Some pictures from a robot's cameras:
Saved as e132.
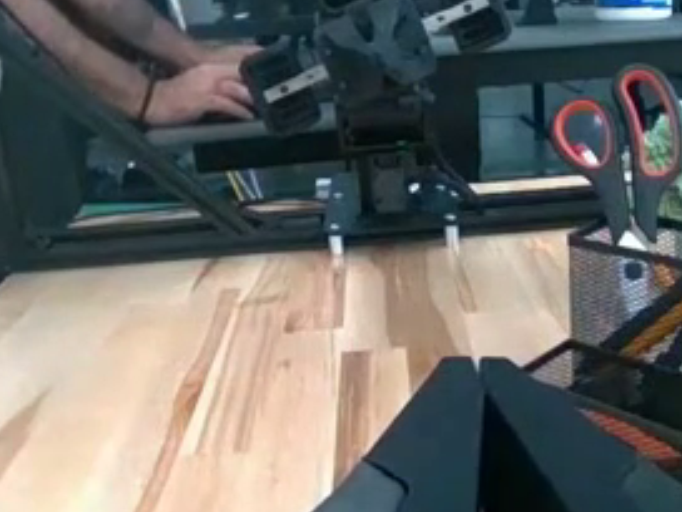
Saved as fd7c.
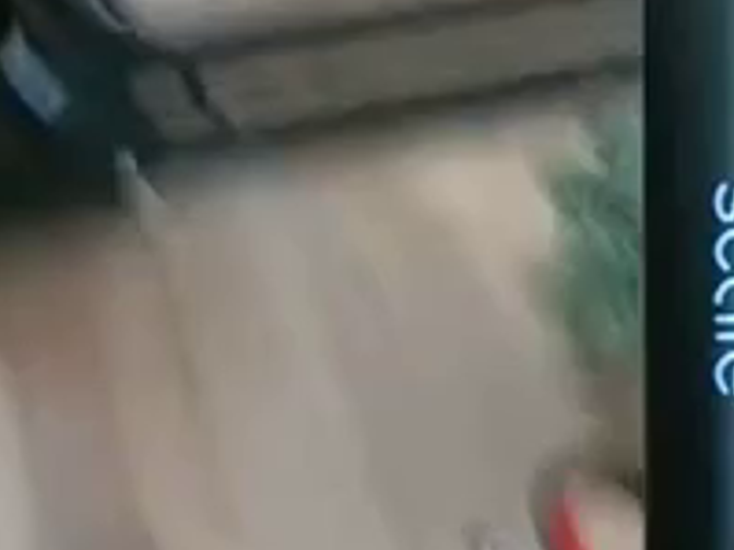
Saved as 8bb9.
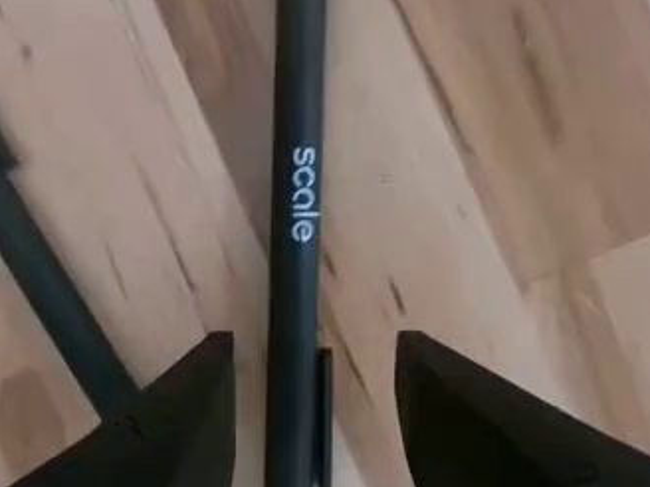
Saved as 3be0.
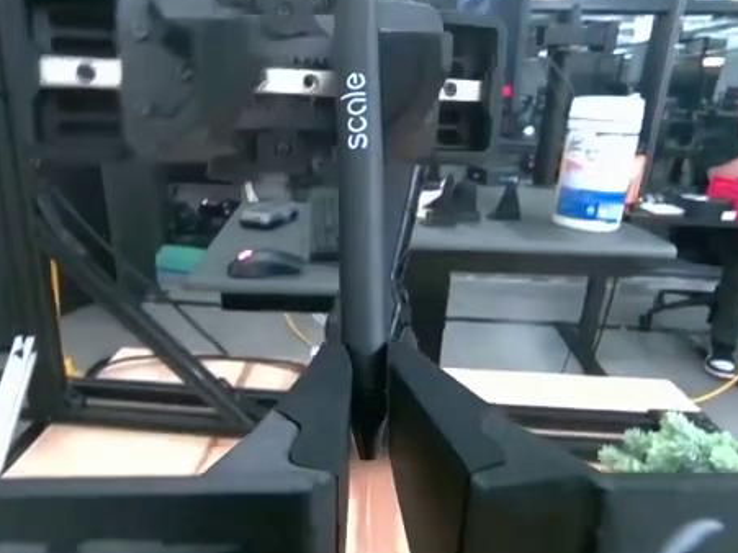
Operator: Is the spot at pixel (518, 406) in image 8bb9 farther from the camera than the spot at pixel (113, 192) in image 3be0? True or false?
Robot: false
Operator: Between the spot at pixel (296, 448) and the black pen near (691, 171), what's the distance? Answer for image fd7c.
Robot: about 37.1 cm
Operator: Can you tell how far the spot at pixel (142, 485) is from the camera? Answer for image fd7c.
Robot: about 44.7 cm
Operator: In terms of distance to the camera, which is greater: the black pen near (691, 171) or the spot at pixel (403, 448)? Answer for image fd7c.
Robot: the spot at pixel (403, 448)
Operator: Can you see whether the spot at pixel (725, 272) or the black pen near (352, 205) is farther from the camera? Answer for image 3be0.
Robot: the spot at pixel (725, 272)
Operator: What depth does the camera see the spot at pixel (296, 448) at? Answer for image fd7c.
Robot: about 45.4 cm
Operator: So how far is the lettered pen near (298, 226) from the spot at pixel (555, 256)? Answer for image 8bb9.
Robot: about 5.0 cm
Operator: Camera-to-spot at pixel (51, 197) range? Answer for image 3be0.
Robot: about 50.7 cm
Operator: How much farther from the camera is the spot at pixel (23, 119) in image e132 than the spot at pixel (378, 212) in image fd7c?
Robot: 25.5 cm
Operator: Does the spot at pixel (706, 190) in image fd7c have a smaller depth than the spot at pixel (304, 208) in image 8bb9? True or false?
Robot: true
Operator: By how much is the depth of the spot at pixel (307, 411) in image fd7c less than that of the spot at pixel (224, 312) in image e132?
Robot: 17.4 cm
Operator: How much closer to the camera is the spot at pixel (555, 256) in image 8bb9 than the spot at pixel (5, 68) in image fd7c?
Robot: 35.5 cm
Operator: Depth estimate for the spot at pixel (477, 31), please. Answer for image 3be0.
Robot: about 18.5 cm
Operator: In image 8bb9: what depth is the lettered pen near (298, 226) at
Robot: about 12.5 cm
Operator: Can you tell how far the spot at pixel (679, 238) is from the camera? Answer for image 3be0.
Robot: about 268.4 cm
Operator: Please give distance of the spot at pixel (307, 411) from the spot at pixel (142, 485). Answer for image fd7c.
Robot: about 6.5 cm
